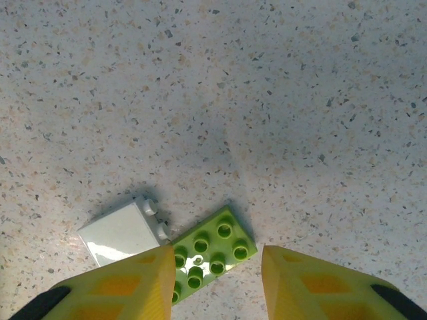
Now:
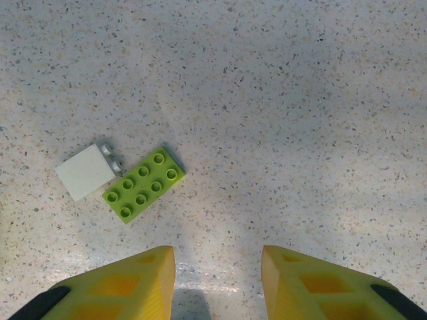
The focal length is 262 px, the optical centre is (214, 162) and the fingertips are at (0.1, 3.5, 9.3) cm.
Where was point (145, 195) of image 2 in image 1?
[201, 277]
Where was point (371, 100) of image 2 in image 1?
out of view
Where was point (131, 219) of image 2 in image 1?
[178, 302]
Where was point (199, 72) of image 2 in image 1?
[292, 102]
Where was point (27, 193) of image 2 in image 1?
[39, 249]
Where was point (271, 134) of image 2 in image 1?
[382, 200]
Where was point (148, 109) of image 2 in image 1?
[211, 150]
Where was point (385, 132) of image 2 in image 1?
out of view
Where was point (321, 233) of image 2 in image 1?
out of view
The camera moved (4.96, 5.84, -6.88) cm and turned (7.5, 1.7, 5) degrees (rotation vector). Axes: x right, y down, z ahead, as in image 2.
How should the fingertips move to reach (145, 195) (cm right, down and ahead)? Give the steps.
Match in image 1: (201, 277)
Lens distortion: small
Without the rotation = (201, 277) rotated by (-7.5, -1.7, -5) degrees = (204, 322)
Shift in y = 322 - 195 = 127 px
Pixels from centre = 322 - 162 = 160 px
Depth = (focal length · move down - pixels from centre · move ahead) / shift = (262 · 5.84 - 160 · (-6.88)) / 127 = (1530.08 - (-1100.8)) / 127 = 2630.88 / 127 = 20.7 cm
Right of the camera = (x - centre x) · depth / focal length = (145 - 214) · 20.7 / 262 = -5.5 cm
Down from the camera = (y - centre y) · depth / focal length = (195 - 162) · 20.7 / 262 = 2.6 cm
Offset = (right, down, depth) - fingertips = (-5.5, 2.6, 20.7) - (0.1, 3.5, 9.3) = (-5.6, -0.9, 11.4) cm
Between the fingers? no
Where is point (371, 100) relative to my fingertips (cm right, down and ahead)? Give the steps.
Match in image 1: out of view, so can't triangulate
Depth ≈ 22.5 cm
Right of the camera = (x - centre x) · depth / focal length = (371 - 214) · 22.5 / 262 = 13.5 cm
Down from the camera = (y - centre y) · depth / focal length = (100 - 162) · 22.5 / 262 = -5.3 cm
Offset = (right, down, depth) - fingertips = (13.5, -5.3, 22.5) - (0.1, 3.5, 9.3) = (13.4, -8.8, 13.2) cm
Between the fingers? no
